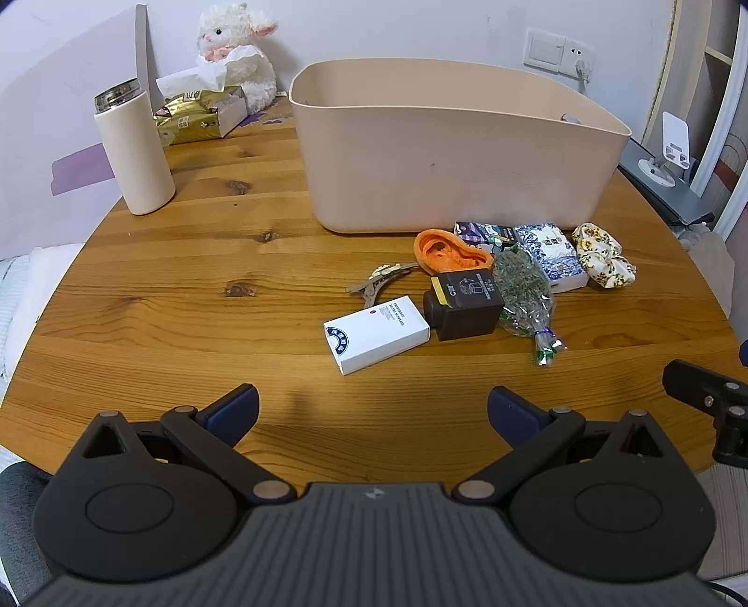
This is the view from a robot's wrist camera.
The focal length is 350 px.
Actual length of the white box seen at (364, 338), please. Measure in cm.
About 6.1cm.
